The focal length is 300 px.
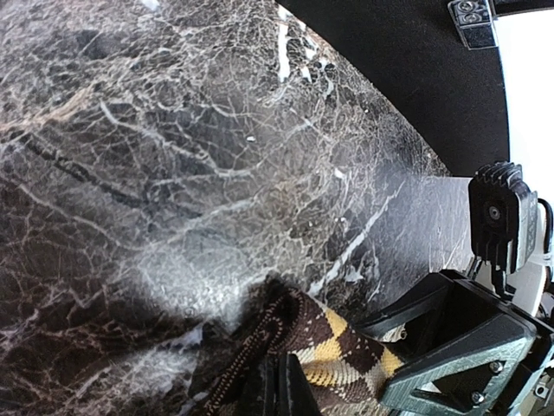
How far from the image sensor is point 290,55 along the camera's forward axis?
4.27 inches

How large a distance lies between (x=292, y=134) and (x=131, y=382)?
0.338 feet

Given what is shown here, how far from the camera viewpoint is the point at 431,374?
10.5cm

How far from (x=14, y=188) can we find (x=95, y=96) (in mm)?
30

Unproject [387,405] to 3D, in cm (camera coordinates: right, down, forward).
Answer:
(5.3, 8.8, 10.6)

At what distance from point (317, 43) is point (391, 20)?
0.118ft

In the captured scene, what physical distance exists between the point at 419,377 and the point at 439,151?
0.705ft

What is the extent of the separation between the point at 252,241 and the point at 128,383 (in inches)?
2.47

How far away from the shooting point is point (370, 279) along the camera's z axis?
169 mm

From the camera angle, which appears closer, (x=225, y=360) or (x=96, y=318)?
(x=96, y=318)

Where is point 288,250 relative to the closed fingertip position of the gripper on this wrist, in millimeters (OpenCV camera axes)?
(5, -38, 23)

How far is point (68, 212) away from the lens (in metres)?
0.060

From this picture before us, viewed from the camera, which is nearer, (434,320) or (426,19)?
(426,19)

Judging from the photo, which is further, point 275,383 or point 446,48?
point 446,48

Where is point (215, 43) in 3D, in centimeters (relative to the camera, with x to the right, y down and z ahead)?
(-1.7, -5.3, 8.5)

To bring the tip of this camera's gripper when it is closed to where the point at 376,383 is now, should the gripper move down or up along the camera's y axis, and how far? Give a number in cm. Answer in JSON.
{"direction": "down", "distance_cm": 2.4}

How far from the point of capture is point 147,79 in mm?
71

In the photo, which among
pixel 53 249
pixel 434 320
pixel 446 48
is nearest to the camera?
pixel 53 249

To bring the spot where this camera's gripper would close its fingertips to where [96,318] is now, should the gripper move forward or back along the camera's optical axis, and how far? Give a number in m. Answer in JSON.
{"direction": "back", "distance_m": 0.027}

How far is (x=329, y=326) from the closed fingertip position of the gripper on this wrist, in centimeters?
2.8

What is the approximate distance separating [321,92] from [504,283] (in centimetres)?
15.4

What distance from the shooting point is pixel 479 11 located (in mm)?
71

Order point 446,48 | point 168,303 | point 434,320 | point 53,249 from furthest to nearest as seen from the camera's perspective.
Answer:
1. point 434,320
2. point 446,48
3. point 168,303
4. point 53,249

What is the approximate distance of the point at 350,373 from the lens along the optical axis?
10.8cm

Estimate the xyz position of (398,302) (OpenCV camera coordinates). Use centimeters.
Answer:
(7.4, 5.3, 15.3)

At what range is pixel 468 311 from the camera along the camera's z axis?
14.3cm

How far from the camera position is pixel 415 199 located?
217 millimetres
